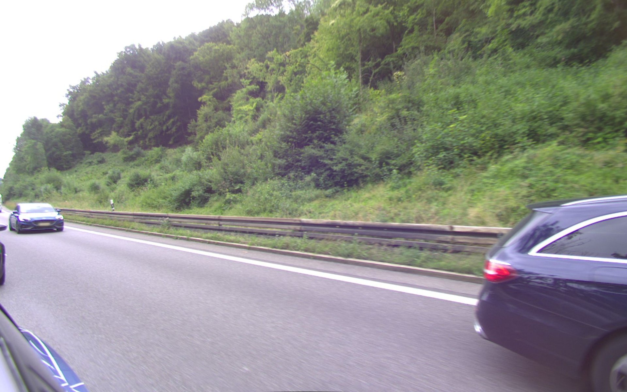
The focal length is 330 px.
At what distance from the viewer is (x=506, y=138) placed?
32.1ft

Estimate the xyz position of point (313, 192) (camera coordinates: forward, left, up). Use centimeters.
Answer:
(1287, -22, 8)

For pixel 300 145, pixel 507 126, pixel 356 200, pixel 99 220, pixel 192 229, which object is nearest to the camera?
pixel 507 126

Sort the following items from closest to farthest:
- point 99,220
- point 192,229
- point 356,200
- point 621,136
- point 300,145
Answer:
1. point 621,136
2. point 356,200
3. point 192,229
4. point 300,145
5. point 99,220

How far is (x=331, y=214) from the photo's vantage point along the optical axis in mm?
10497

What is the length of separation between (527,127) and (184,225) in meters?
12.1

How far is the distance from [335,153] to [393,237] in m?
6.93

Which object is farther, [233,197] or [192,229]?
[233,197]

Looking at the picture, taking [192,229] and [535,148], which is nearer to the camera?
[535,148]

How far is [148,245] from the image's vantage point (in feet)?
35.9

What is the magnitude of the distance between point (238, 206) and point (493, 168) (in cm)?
991

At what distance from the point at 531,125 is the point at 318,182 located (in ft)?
24.8

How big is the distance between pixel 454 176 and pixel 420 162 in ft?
8.36

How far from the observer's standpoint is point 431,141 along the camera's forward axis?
11224 millimetres

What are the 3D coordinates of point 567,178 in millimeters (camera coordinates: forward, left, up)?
(7226, -5741, 350)

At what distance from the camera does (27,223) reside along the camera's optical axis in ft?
54.4

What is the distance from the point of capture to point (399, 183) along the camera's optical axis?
10627 millimetres

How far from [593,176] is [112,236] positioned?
648 inches

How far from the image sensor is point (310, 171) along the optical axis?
1471 cm

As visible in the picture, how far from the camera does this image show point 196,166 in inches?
1315

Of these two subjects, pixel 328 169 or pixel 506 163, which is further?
pixel 328 169

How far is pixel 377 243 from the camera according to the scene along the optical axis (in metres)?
7.18

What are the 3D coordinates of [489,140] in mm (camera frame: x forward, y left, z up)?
(9897, -5487, 1595)
